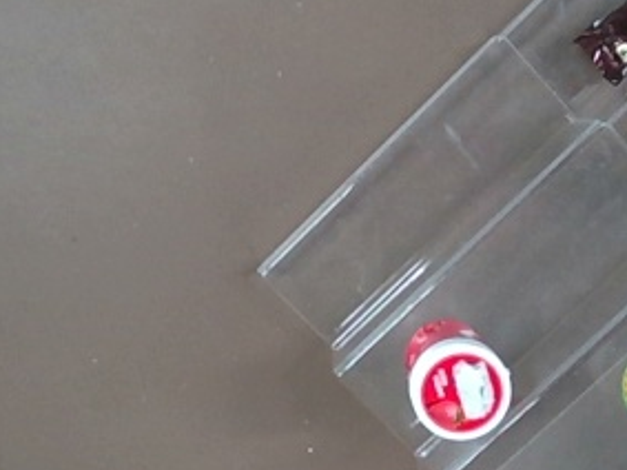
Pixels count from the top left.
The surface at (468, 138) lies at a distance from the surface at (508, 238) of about 0.072 meters.
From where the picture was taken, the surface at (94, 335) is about 0.621 meters away.
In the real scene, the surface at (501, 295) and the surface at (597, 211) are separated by 0.086 meters, point to point.
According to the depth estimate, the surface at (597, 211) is 0.591 meters from the camera.
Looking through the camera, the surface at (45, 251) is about 0.618 meters away.
